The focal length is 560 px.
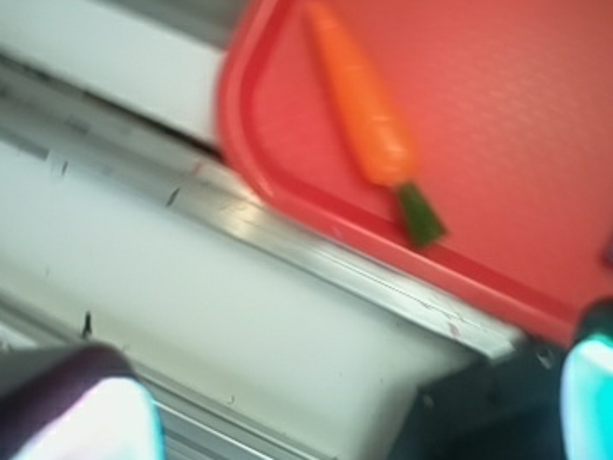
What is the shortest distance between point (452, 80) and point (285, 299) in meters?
0.14

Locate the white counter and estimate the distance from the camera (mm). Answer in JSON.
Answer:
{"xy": [57, 191], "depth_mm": 300}

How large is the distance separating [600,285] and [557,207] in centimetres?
4.4

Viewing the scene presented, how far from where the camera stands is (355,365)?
0.938 ft

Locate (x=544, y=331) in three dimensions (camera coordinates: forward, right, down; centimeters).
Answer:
(25.3, 10.9, 4.8)

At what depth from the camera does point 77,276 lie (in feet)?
0.99

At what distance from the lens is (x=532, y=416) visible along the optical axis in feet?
0.82

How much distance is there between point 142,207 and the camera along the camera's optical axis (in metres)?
0.29

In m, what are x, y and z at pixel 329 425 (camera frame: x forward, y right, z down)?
(0.289, 0.011, 0.098)

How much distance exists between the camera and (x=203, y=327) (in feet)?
0.97

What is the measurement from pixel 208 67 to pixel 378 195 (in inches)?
4.30

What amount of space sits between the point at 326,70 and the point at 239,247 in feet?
0.32

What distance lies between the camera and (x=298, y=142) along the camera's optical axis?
0.915 ft

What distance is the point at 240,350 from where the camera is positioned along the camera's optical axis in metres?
0.29

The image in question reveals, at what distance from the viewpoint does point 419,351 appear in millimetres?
281
